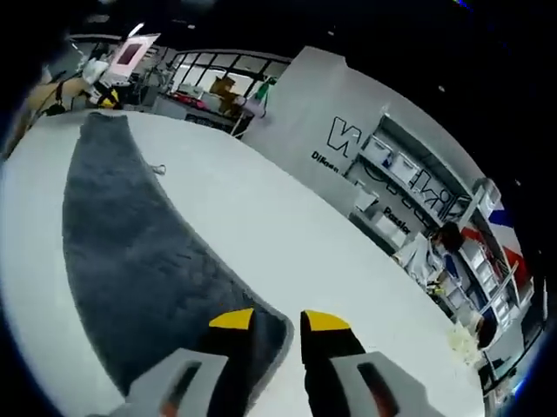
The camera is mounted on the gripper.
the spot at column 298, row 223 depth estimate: 48 cm
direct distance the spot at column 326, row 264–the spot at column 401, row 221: 258 cm
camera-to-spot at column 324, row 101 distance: 230 cm
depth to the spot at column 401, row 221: 230 cm
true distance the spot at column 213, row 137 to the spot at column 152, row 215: 79 cm
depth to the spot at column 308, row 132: 253 cm
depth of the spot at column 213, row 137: 82 cm
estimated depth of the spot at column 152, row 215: 18 cm
